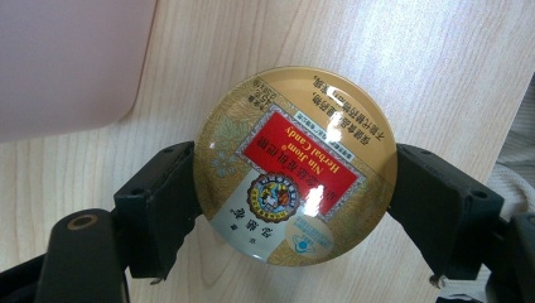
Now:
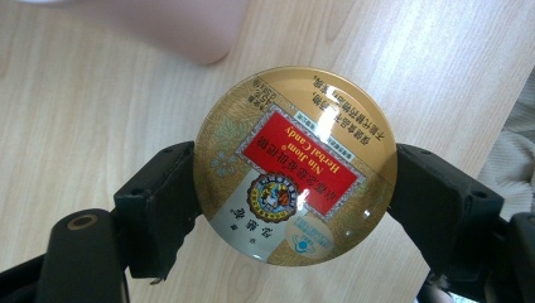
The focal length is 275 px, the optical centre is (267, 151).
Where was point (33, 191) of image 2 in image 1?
out of view
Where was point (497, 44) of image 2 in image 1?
[474, 77]
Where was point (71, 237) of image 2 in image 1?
on the gripper
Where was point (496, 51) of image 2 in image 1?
[473, 85]
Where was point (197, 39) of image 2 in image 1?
[42, 123]
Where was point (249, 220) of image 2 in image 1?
moved
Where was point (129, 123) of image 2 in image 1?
[20, 202]
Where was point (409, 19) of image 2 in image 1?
[361, 51]
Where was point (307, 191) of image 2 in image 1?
moved
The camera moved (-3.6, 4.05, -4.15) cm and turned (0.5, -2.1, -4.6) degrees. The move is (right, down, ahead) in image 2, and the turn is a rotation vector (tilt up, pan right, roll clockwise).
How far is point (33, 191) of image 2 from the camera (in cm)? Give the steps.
In image 1: out of view, so can't triangulate
Depth by eye ≈ 22.1 cm
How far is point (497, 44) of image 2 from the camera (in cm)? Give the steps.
In image 1: (474, 77)
Lens distortion: small
Corrected for the turn = (474, 77) rotated by (-0.5, 2.1, 4.6) degrees = (495, 95)
Shift in y = 95 − 44 = 51 px
Pixels from centre = 95 − 151 = -56 px
Depth = (focal length × move down − pixels from centre × move ahead) ÷ shift = (275 × 4.05 − (-56) × (-4.15)) ÷ 51 = (1113.75 − 232.4) ÷ 51 = 881.35 ÷ 51 = 17.3 cm
